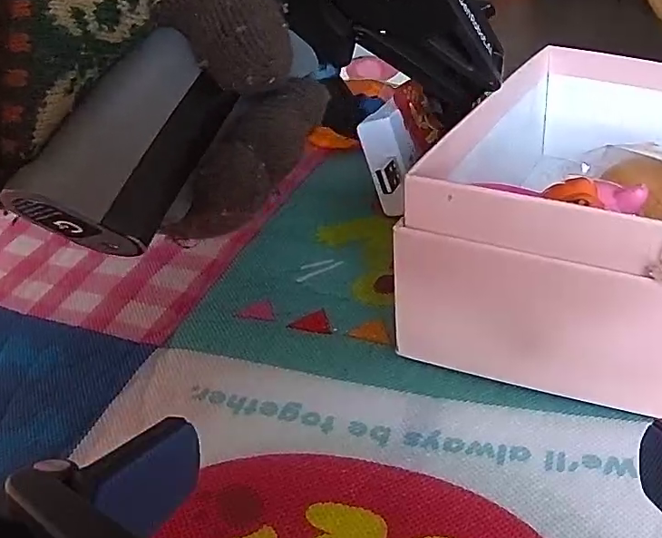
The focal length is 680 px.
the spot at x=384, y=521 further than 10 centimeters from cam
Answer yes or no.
yes
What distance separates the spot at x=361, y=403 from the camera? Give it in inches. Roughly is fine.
The camera is 8 inches from the spot at x=361, y=403.
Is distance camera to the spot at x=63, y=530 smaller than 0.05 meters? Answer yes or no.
no
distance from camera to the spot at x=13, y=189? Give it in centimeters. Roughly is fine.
That's 15 centimeters.
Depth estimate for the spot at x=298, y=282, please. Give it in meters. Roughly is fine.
0.28 meters.
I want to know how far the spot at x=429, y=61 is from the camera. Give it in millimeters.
Depth: 242 millimeters.
